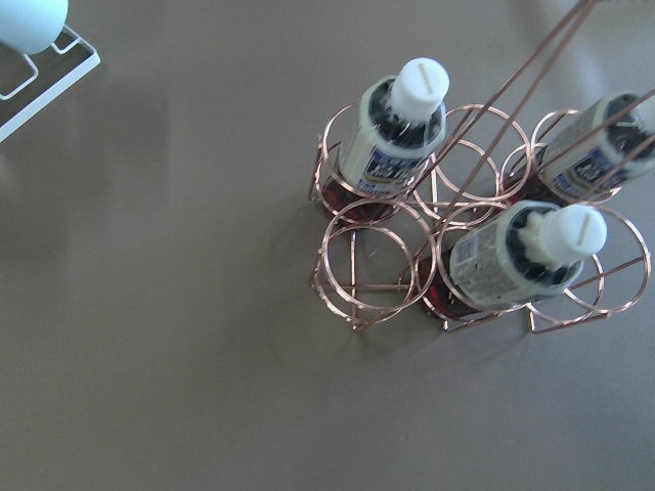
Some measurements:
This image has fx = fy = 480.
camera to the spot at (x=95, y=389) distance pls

around 40.2 centimetres

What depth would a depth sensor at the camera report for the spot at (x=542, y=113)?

around 52.7 centimetres

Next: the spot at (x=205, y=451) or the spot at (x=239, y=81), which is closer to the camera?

the spot at (x=205, y=451)

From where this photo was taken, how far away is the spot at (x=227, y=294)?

around 43.6 centimetres

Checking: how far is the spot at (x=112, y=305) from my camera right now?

around 42.3 centimetres

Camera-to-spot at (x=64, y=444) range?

around 38.8 centimetres

